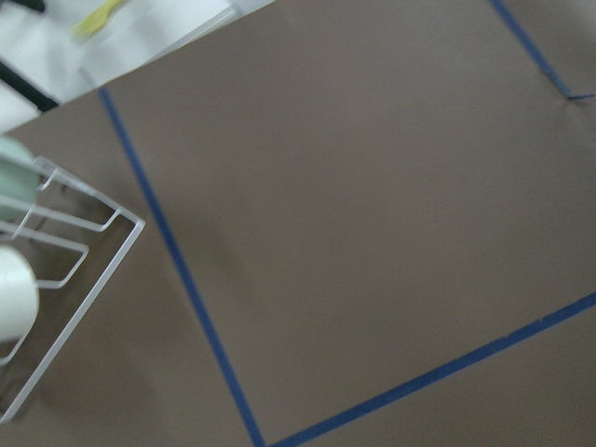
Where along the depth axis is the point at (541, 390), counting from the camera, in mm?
~357 mm

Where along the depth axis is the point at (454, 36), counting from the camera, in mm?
~428 mm

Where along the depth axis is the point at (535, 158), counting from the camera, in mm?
~398 mm

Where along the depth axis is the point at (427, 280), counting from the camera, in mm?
~381 mm

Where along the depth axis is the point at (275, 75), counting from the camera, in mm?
~437 mm

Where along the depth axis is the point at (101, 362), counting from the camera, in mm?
~391 mm

